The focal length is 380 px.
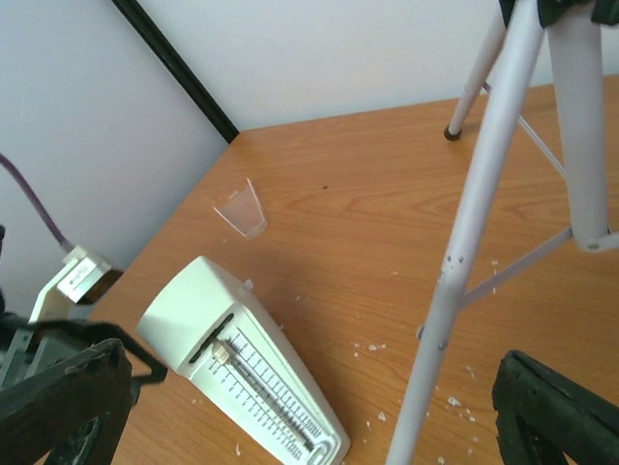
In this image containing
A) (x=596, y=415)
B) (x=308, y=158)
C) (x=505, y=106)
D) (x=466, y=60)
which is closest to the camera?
(x=596, y=415)

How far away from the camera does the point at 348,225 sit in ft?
1.508

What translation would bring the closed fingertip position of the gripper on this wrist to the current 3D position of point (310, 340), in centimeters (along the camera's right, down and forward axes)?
(0.0, 7.7, 28.2)

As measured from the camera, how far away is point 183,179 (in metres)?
0.848

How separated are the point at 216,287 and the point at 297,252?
16.4cm

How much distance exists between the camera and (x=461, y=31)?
448 mm

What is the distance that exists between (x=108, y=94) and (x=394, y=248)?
641 millimetres

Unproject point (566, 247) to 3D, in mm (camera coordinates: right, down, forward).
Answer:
(209, 14, 304)

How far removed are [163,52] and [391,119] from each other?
50.7cm

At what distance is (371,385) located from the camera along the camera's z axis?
31.5 cm

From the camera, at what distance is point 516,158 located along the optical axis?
39.2 cm

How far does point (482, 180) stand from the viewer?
0.528 feet

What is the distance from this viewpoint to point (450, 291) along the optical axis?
0.176m

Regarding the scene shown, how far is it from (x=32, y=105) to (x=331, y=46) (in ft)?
1.694

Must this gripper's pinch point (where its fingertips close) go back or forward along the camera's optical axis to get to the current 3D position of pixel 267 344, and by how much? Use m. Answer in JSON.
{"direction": "forward", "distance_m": 0.205}

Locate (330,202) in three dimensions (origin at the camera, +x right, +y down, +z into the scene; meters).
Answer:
(0.028, -0.037, 0.509)

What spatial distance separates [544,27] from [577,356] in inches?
8.56

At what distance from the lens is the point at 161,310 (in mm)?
336

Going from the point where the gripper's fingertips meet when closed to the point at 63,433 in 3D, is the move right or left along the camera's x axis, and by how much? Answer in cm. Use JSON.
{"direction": "left", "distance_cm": 4.9}

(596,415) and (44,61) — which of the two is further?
(44,61)

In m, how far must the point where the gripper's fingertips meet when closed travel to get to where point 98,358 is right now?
0.050

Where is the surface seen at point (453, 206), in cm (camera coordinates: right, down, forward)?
(15.0, -2.5, 39.4)

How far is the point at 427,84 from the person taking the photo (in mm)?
529

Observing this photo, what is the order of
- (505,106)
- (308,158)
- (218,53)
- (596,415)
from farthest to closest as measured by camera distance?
(218,53) → (308,158) → (505,106) → (596,415)

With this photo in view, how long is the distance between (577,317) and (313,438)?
209 mm

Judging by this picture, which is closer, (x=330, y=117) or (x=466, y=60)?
(x=466, y=60)
